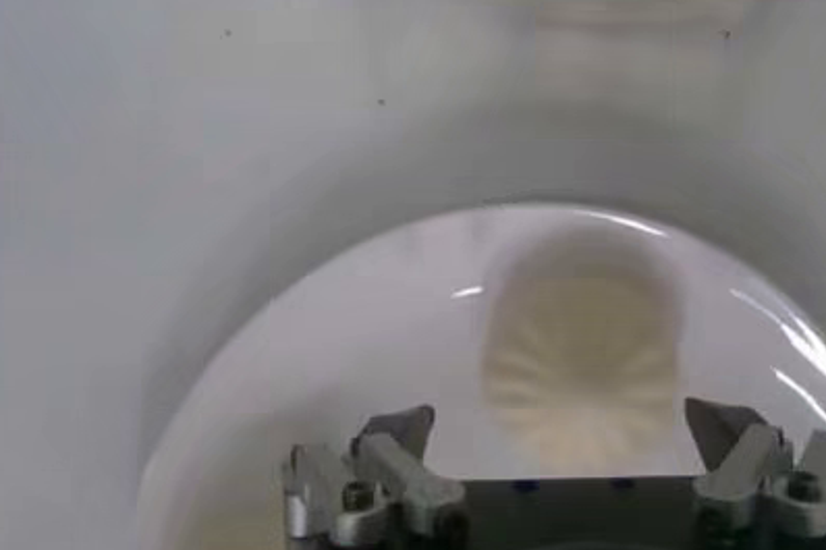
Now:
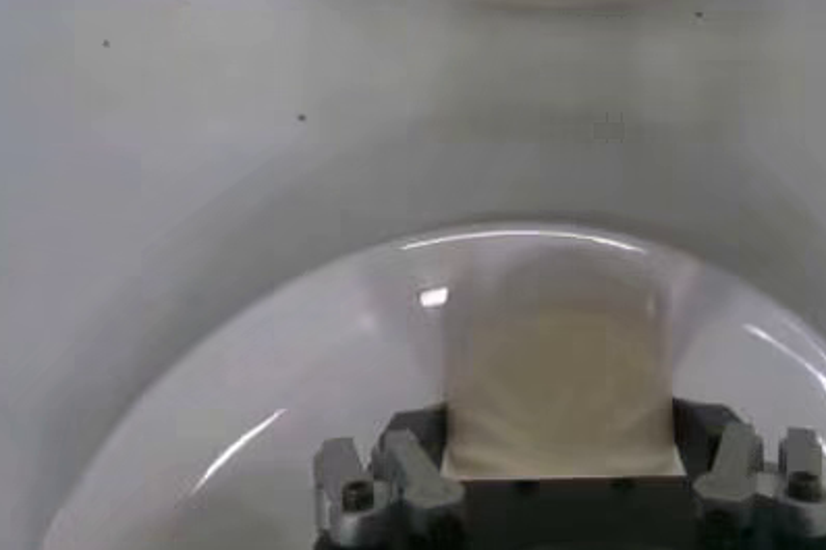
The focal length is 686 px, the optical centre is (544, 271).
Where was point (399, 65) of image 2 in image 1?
[465, 63]
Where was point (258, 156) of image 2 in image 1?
[343, 134]
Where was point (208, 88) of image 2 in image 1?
[305, 73]
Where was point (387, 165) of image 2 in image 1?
[450, 147]
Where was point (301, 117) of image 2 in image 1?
[381, 102]
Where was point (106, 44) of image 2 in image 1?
[224, 32]
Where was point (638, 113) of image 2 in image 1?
[667, 115]
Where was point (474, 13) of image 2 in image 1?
[531, 22]
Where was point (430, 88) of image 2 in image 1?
[490, 84]
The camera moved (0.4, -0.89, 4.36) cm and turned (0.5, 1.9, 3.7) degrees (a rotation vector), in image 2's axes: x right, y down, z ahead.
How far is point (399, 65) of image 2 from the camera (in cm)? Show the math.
Match in image 1: (465, 63)
Lens distortion: small
Corrected for the turn = (465, 63) rotated by (-0.5, -1.9, -3.7) degrees = (429, 75)
Shift in x = 429 − 399 = 30 px
Pixels from centre = 429 − 544 = -115 px
Depth = (focal length × move right − pixels from centre × move ahead) ÷ shift = (686 × 0.4 − (-115) × 4.36) ÷ 30 = (274.4 − (-501.4)) ÷ 30 = 775.8 ÷ 30 = 25.9 cm
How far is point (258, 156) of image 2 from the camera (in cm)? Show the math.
Match in image 1: (343, 134)
Lens distortion: small
Corrected for the turn = (343, 134) rotated by (-0.5, -1.9, -3.7) degrees = (310, 153)
Shift in x = 310 − 258 = 52 px
Pixels from centre = 310 − 544 = -234 px
Depth = (focal length × move right − pixels from centre × move ahead) ÷ shift = (686 × 0.4 − (-234) × 4.36) ÷ 52 = (274.4 − (-1020.24)) ÷ 52 = 1294.64 ÷ 52 = 24.9 cm
